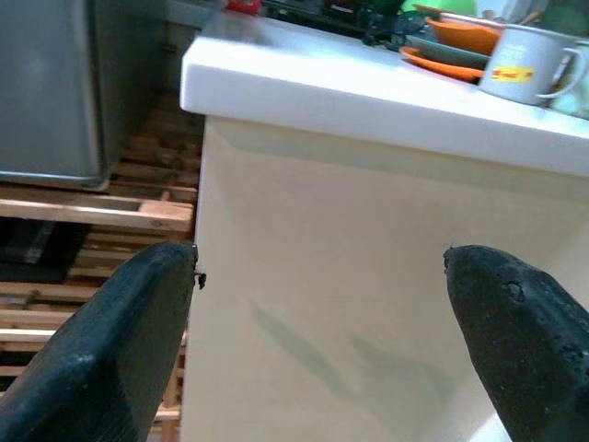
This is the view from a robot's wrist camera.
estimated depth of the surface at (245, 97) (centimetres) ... 27.8
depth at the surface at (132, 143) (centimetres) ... 53.0
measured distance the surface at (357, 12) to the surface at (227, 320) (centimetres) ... 76.3
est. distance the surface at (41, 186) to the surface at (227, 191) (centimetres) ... 21.9
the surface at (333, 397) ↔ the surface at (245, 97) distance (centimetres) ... 45.9
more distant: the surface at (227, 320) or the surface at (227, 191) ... surface at (227, 320)
